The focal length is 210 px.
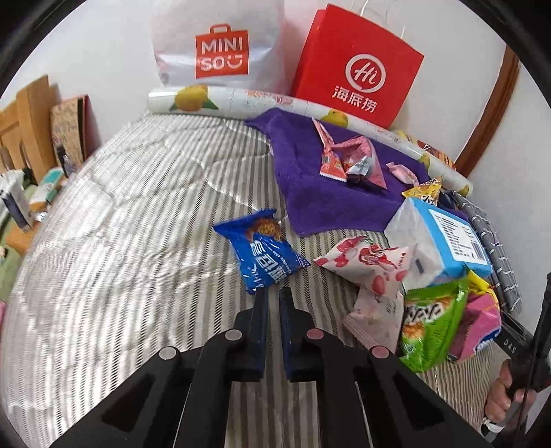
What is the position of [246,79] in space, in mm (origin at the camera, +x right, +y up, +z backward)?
(-42, 265, -277)

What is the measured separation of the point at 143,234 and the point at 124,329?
0.077 m

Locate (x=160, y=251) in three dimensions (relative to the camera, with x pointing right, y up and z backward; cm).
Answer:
(-8.3, -0.9, -14.2)

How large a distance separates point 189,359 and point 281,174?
152 millimetres

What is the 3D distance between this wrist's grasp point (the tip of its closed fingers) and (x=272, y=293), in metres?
0.013

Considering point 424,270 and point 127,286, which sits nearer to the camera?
point 127,286

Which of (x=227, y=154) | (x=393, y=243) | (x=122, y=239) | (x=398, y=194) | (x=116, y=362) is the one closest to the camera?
(x=116, y=362)

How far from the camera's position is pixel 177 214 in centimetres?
16.8

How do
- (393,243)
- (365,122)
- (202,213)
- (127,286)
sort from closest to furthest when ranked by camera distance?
1. (127,286)
2. (202,213)
3. (393,243)
4. (365,122)

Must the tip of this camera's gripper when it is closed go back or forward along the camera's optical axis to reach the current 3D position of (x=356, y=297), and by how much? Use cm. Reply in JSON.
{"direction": "forward", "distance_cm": 2.8}

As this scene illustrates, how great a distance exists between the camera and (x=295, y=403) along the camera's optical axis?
100 mm

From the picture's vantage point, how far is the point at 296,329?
0.084 m

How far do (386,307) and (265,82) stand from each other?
37.1 cm

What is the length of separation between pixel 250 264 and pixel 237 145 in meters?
0.190

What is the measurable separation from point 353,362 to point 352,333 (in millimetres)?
75

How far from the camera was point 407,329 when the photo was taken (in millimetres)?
125

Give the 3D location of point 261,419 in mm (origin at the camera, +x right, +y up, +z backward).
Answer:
(-6, -105, -90)

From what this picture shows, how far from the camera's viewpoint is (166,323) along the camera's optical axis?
11.3 centimetres

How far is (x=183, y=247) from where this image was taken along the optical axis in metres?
0.150

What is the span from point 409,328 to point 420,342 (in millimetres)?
16

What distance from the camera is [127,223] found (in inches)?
5.85

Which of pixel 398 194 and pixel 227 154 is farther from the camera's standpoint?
pixel 398 194

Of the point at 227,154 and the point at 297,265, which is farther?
the point at 227,154

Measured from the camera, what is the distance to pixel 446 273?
0.433ft

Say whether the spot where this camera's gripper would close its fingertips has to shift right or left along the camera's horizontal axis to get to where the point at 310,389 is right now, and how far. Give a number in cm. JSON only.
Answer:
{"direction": "right", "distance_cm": 2.4}

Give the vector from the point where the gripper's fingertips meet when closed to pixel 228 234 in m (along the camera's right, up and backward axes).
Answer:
(-0.032, 0.038, -0.025)

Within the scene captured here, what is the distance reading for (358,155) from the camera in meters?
0.233
